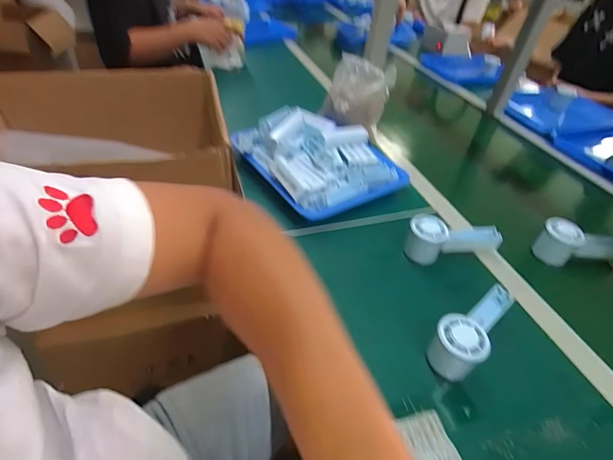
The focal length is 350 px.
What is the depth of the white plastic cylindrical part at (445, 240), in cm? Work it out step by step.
Edges: (409, 225), (502, 242)
True span ≈ 15.4 cm
Span in the image = √((502 − 409)² + (242 − 225)²) = 95 px
Distance from the camera = focal length × true span ÷ span in the image = 350 × 15.4 ÷ 95 = 56.7 cm
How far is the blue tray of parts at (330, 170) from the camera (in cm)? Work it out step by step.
Edges: (230, 136), (409, 181)
True span ≈ 37.8 cm
Span in the image = √((409 − 230)² + (181 − 136)²) = 185 px
Distance from the camera = focal length × true span ÷ span in the image = 350 × 37.8 ÷ 185 = 71.5 cm
